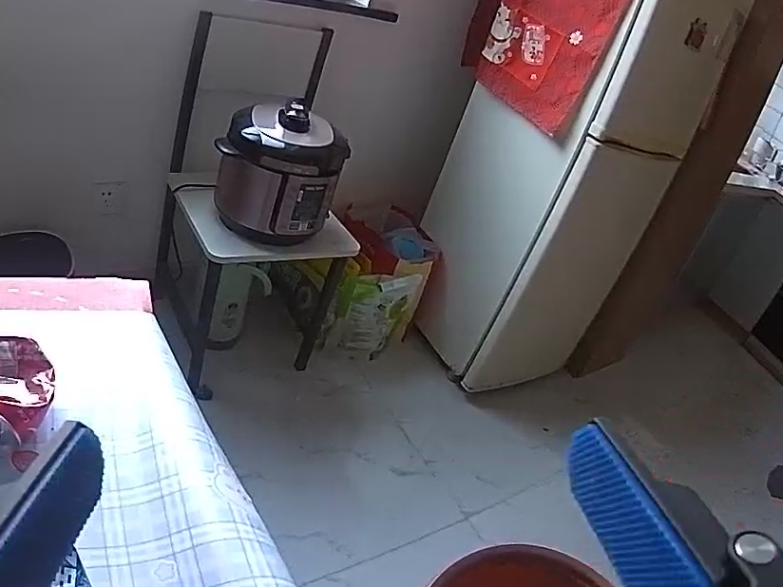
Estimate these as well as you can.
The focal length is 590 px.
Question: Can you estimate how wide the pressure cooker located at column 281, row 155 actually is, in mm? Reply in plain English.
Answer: The width across the pressure cooker located at column 281, row 155 works out to 268 millimeters.

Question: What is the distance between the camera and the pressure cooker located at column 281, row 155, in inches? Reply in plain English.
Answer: The estimated depth of the pressure cooker located at column 281, row 155 from the camera is 45.8 inches.

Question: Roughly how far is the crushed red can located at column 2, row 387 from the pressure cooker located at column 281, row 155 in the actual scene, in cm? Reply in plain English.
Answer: The pressure cooker located at column 281, row 155 lies at a distance from the crushed red can located at column 2, row 387 of about 83.1 centimeters.

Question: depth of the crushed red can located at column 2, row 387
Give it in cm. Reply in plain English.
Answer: In this image, the depth of the crushed red can located at column 2, row 387 is roughly 41.3 centimeters.

